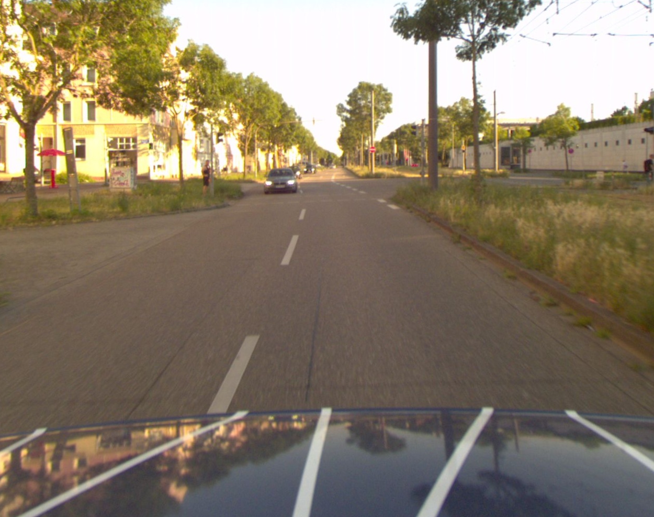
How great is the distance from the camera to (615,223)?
23.6ft

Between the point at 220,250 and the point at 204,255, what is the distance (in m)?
0.49

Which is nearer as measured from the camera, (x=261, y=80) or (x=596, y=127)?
(x=261, y=80)

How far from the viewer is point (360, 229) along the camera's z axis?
37.0 feet

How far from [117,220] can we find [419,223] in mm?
8641

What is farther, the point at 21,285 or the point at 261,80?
the point at 261,80

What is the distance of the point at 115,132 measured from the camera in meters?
41.4

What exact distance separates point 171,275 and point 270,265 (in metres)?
1.57

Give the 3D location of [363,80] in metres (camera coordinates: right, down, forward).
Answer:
(4.32, -20.51, 52.55)

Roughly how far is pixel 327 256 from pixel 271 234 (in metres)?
3.20

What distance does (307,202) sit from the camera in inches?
800

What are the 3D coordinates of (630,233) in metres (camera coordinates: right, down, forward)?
(4.17, -0.36, 6.58)

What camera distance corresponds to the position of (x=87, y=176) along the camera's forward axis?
38649 millimetres

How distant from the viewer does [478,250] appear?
784 cm

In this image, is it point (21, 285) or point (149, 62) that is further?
point (149, 62)

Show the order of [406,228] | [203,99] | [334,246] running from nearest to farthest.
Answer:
[334,246] → [406,228] → [203,99]

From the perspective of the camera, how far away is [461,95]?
54.1 m

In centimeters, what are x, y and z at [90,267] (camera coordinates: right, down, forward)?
(-406, 12, 836)

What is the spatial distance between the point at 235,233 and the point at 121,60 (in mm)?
5837

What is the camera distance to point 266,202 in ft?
71.6

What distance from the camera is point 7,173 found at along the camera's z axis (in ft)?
79.6

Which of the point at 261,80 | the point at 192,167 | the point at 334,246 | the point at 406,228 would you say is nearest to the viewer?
the point at 334,246

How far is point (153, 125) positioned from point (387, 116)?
71.9 feet
